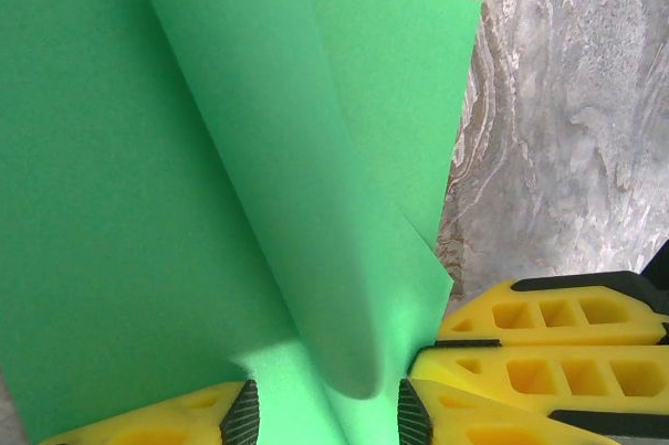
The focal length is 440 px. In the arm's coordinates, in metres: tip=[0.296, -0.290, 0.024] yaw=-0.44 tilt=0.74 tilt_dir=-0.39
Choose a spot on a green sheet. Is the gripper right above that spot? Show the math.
Green sheet: pixel (114, 262)
Where the gripper would land: (303, 384)
Error right in the image ≈ -0.033 m
Error up in the image ≈ 0.041 m
Image right, in the arm's axes = (cos(yaw), sin(yaw)) = (cos(-0.44), sin(-0.44)) = (0.905, -0.426)
Image up, in the arm's axes = (-sin(yaw), cos(yaw)) = (0.426, 0.905)
Move = error right · image right + error up · image up = -0.033 · (0.905, -0.426) + 0.041 · (0.426, 0.905) = (-0.012, 0.051) m
Target = tip + move = (0.296, -0.290) + (-0.012, 0.051) = (0.284, -0.239) m
Distance to move = √((-0.012)² + 0.051²) = 0.052 m
Lined up (within 0.02 m)? 0.052 ≥ 0.02, so no
